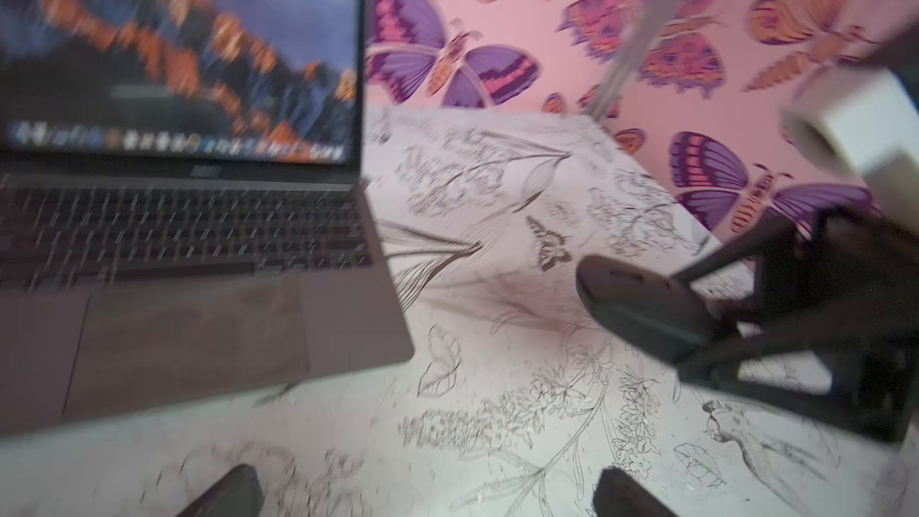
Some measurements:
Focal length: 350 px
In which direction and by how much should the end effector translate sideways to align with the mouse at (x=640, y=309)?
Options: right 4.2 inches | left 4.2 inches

right 4.2 inches

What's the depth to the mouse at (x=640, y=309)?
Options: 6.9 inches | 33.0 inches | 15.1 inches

6.9 inches

